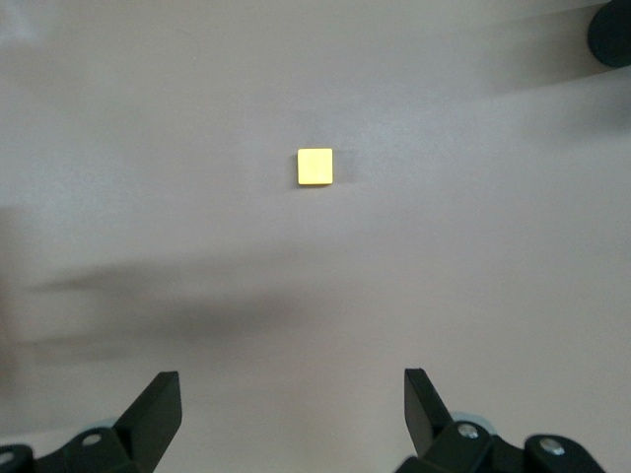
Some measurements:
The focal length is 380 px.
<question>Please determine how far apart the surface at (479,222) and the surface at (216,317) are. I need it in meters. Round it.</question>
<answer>Estimated: 0.45 m.</answer>
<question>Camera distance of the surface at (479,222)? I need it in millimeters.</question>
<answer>Maybe 595 mm.</answer>
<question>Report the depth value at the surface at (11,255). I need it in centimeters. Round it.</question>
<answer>Roughly 62 cm from the viewpoint.</answer>
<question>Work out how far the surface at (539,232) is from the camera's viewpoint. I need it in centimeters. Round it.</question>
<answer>It's about 59 cm away.</answer>
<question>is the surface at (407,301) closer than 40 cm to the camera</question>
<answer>No</answer>
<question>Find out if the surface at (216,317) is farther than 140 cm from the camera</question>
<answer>No</answer>
